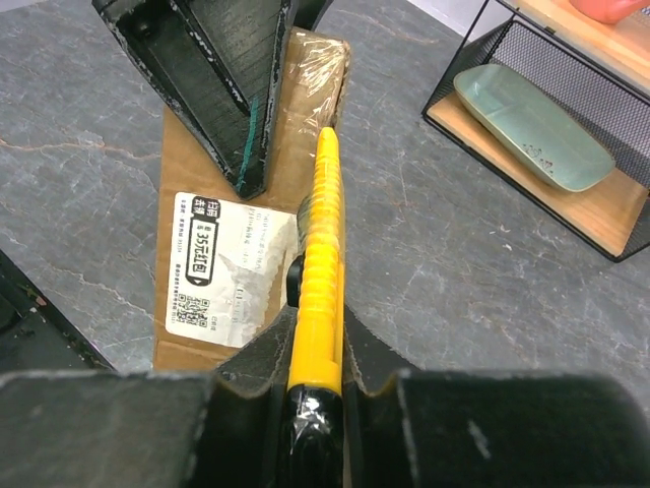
Input: Planning a pinch grasp on the small white label: how wide is it?
(A) 32 mm
(B) 49 mm
Output: B
Input: which one closer to camera, the cardboard box or the small white label?
(A) the small white label
(B) the cardboard box
Output: B
Input: Tell me how far it is between the small white label at (231, 246) and the cardboard box at (317, 61).
(A) 88 mm
(B) 138 mm
Output: A
